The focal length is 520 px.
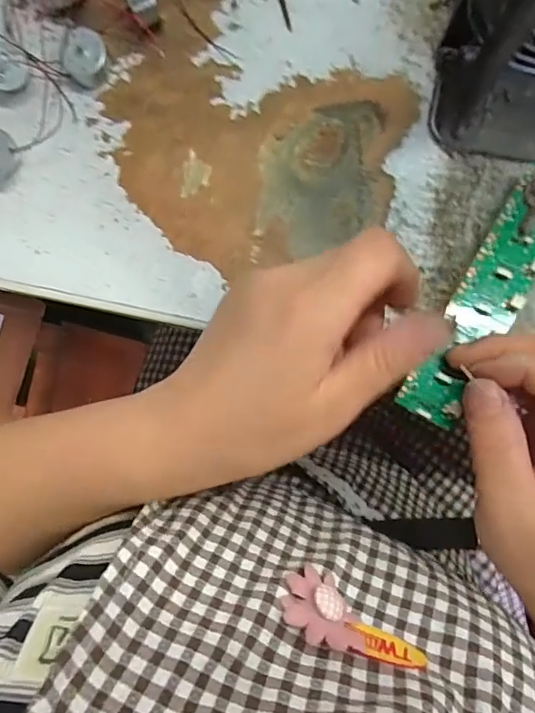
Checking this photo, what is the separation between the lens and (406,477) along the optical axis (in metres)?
0.431

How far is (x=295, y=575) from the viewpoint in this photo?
0.695ft

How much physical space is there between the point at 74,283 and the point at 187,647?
19.7 centimetres

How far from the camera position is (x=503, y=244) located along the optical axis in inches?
10.17

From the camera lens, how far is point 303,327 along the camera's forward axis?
0.187 metres

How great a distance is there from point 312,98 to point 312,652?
0.266 metres

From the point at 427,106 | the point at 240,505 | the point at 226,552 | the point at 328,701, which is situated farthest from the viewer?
the point at 427,106

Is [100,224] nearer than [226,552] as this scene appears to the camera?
No

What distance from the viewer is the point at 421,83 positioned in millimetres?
277

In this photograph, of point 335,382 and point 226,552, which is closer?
point 335,382

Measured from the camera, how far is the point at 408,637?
214 mm

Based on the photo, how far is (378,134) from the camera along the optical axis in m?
0.280

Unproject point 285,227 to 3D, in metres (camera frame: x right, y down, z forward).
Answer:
(0.010, -0.068, 0.282)

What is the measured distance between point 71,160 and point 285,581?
242 millimetres

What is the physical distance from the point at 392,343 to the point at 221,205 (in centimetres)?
13.6

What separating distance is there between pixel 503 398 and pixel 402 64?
180mm

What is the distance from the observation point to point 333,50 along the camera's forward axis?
0.282 m

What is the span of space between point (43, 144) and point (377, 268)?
0.662 feet

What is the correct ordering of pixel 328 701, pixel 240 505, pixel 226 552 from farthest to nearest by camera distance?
pixel 240 505
pixel 226 552
pixel 328 701

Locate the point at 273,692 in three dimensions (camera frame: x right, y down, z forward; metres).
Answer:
(0.002, 0.120, 0.176)

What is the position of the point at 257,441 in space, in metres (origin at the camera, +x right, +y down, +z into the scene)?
(-0.004, 0.034, 0.199)

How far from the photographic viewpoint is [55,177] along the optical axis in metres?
0.287
